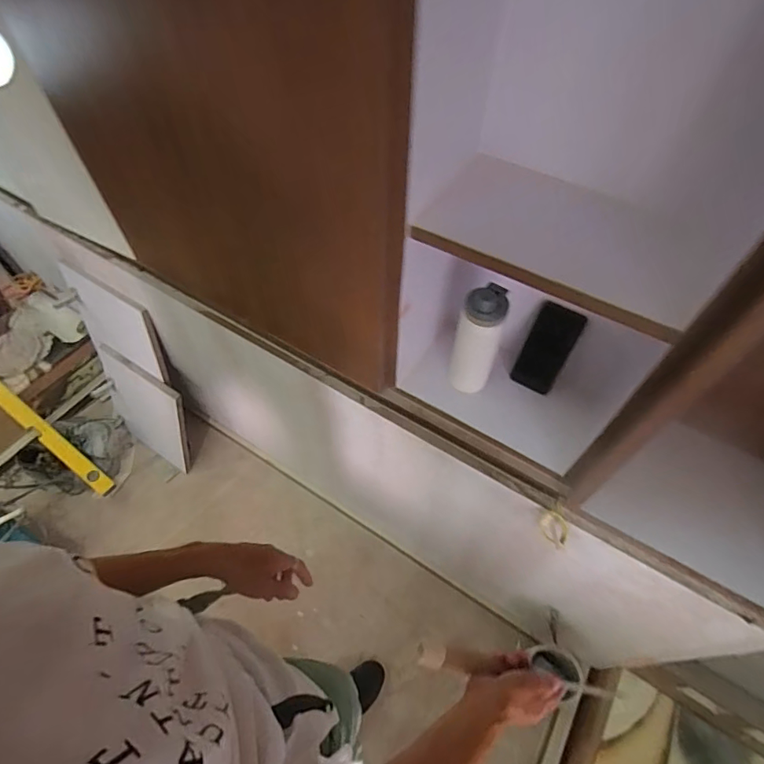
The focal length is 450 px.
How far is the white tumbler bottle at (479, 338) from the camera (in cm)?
77.4
